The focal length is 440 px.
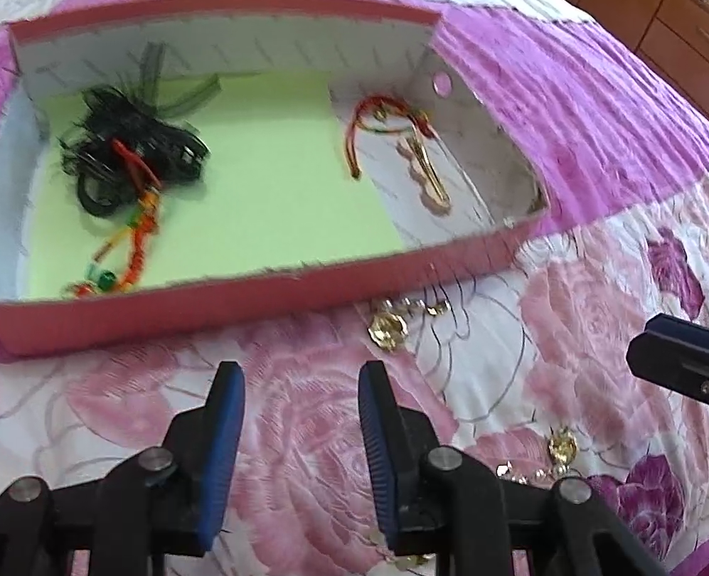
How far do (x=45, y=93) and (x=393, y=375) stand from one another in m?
0.26

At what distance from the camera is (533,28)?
563 millimetres

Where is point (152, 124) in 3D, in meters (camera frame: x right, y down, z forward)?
(-0.102, -0.084, 0.196)

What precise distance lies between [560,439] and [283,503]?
0.14 m

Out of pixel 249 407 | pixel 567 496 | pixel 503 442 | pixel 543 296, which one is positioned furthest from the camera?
pixel 543 296

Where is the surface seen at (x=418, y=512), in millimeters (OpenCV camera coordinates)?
(13, 40, 71)

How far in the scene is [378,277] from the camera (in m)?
0.19

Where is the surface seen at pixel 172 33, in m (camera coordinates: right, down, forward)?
(-0.102, -0.148, 0.206)

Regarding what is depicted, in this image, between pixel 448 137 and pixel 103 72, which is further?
pixel 448 137

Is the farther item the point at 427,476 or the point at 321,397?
the point at 321,397

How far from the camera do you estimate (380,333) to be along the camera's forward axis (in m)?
0.21

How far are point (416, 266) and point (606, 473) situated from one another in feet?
0.50

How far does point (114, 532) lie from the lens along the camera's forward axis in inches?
2.13

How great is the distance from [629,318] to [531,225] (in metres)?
0.11

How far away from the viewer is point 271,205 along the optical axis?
9.14 inches

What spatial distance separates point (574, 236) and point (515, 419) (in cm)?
14.8

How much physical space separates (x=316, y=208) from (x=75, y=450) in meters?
0.17

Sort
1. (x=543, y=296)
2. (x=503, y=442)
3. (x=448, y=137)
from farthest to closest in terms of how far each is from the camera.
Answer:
(x=448, y=137) > (x=543, y=296) > (x=503, y=442)

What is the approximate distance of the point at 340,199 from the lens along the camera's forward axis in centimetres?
24.6

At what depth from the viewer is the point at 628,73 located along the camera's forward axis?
24.19 inches

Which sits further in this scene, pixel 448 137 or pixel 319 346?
pixel 448 137

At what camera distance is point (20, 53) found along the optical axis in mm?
165

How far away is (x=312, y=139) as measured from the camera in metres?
0.27
